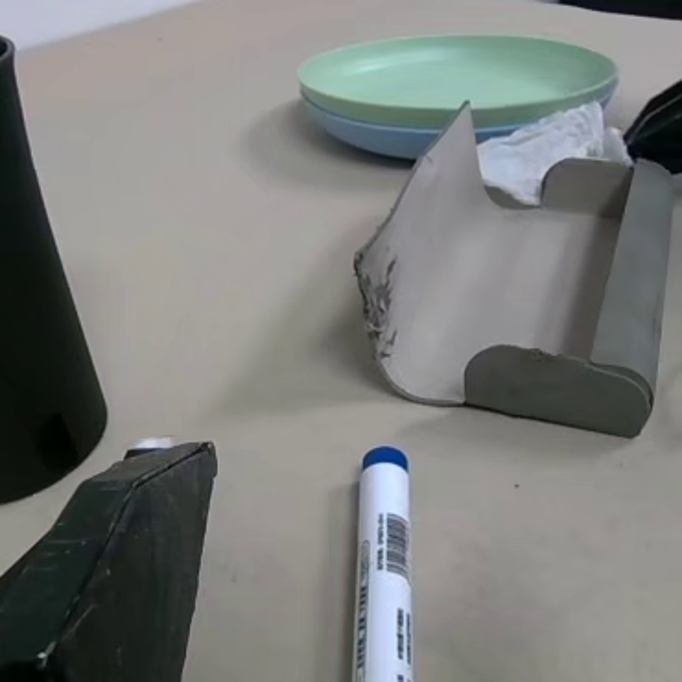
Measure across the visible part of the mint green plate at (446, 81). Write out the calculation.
True size ≈ 17.7 cm
Endpoints: (301, 86), (616, 76)
Apparent size = √((616 − 301)² + (86 − 76)²) = 315 px
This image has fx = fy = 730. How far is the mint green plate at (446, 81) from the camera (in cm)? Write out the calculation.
Distance = focal length × true size / apparent size = 730 × 17.7 / 315 = 41.0 cm
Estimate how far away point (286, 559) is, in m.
0.185
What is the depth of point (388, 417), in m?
0.222
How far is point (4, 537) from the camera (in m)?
0.193
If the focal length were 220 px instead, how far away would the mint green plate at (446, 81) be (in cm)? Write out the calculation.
Distance = focal length × true size / apparent size = 220 × 17.7 / 315 = 12.4 cm
